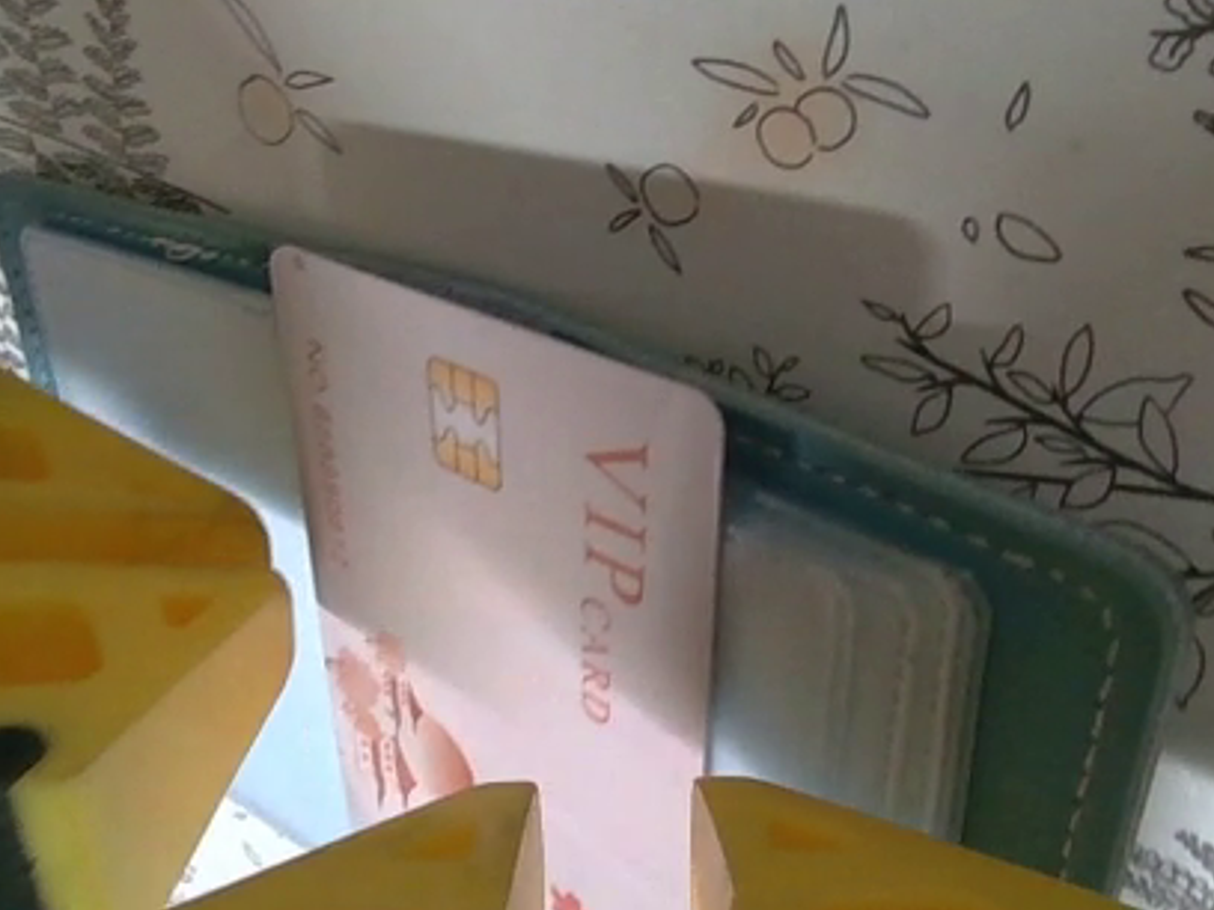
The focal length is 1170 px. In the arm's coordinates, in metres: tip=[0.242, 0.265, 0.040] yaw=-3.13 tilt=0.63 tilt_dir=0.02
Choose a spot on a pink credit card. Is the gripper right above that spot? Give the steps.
Pink credit card: pixel (513, 492)
Spot straight below the gripper: (688, 753)
Gap right in the image ≈ -0.019 m
Gap up in the image ≈ 0.020 m
Image right, in the arm's axes = (cos(yaw), sin(yaw)) = (cos(-3.13), sin(-3.13)) = (-1.000, -0.012)
Image up, in the arm's axes = (-sin(yaw), cos(yaw)) = (0.012, -1.000)
Move = gap right * image right + gap up * image up = -0.019 * (-1.000, -0.012) + 0.020 * (0.012, -1.000) = (0.019, -0.020) m
Target = tip + move = (0.242, 0.265) + (0.019, -0.020) = (0.261, 0.245) m
Length of the move = sqrt(0.019^2 + (-0.020)^2) = 0.028 m
Lined up (within 0.02 m)? 0.028 >= 0.02, so no
